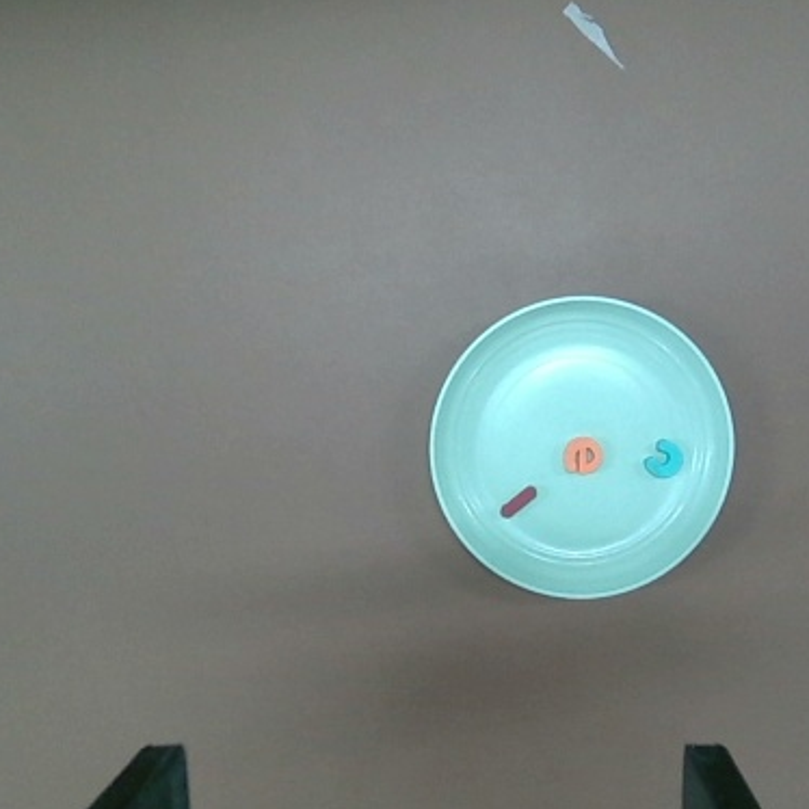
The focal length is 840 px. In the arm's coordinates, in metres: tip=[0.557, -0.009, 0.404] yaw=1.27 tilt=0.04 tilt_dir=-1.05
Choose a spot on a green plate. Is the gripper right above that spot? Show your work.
Green plate: pixel (550, 405)
Spot straight below the gripper: (494, 467)
Gap right in the image ~ 0.039 m
Gap up in the image ~ 0.041 m
Image right, in the arm's axes = (cos(yaw), sin(yaw)) = (cos(1.27), sin(1.27)) = (0.296, 0.955)
Image up, in the arm's axes = (-sin(yaw), cos(yaw)) = (-0.955, 0.296)
Move = gap right * image right + gap up * image up = 0.039 * (0.296, 0.955) + 0.041 * (-0.955, 0.296) = (-0.028, 0.049) m
Goal = tip + move = (0.557, -0.009) + (-0.028, 0.049) = (0.529, 0.040) m
Distance to move = sqrt((-0.028)**2 + 0.049**2) = 0.056 m
Lined up (within 0.02 m)? 0.056 >= 0.02, so no
